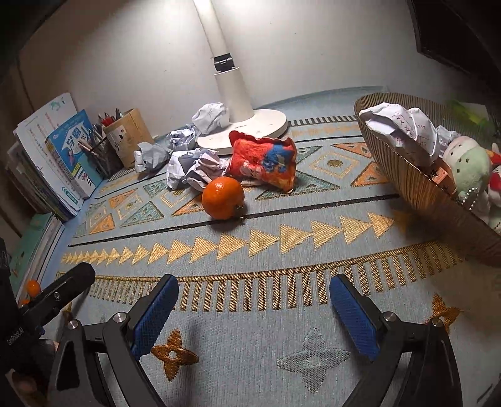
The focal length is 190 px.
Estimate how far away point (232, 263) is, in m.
0.154
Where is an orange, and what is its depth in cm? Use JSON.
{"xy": [223, 197], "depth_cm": 16.2}
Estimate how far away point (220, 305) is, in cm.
13.2
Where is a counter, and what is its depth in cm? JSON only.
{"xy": [281, 250], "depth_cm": 15.1}
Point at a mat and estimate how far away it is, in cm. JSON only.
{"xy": [250, 260], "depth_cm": 15.2}
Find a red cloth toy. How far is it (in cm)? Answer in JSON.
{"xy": [266, 163], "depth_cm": 18.4}
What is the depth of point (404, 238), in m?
0.125
